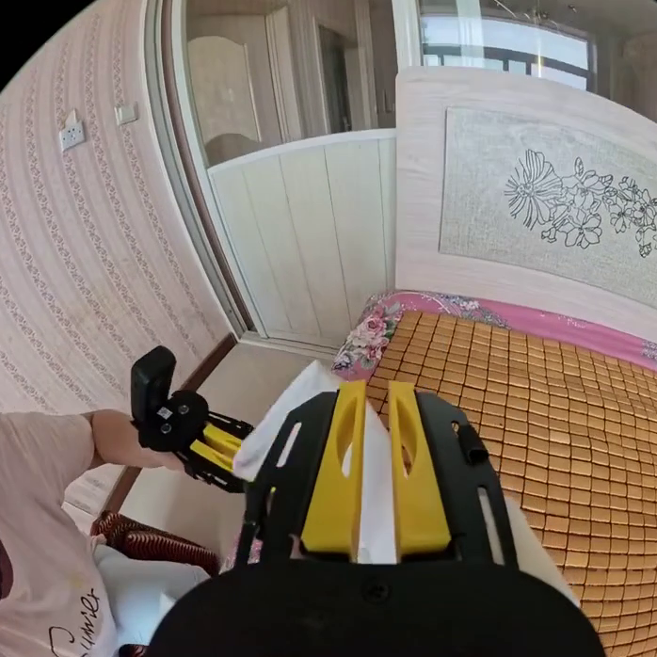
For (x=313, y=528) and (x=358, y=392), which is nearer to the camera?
(x=313, y=528)

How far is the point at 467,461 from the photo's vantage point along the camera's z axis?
6.4 cm

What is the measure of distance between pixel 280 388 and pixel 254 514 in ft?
4.01

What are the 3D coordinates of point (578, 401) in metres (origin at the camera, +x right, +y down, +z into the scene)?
(0.352, 0.087, 0.254)

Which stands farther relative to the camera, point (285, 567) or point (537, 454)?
point (537, 454)

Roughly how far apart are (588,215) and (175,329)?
5.449 feet

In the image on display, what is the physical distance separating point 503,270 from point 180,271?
139.9 centimetres

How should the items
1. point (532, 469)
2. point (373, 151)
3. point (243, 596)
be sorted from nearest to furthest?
1. point (243, 596)
2. point (532, 469)
3. point (373, 151)

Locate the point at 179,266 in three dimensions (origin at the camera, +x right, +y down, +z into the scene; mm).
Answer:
(-771, -340, 1276)

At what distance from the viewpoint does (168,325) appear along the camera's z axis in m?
1.30

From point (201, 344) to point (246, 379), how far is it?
39.7cm

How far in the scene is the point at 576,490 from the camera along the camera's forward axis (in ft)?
0.56

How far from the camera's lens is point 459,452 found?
68 millimetres

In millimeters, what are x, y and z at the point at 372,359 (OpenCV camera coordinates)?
(66, 46, 399)

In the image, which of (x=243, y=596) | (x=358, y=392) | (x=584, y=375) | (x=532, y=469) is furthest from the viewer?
(x=584, y=375)

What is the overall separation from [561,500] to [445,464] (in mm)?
280

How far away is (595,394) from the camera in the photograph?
0.821 ft

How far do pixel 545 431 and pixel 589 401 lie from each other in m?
0.11

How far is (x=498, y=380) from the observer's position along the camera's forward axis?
31.5 cm

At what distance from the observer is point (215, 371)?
58.20 inches

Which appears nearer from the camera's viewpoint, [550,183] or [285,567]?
[285,567]

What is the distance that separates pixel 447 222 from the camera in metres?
0.49

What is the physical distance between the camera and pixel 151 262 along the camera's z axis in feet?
3.73
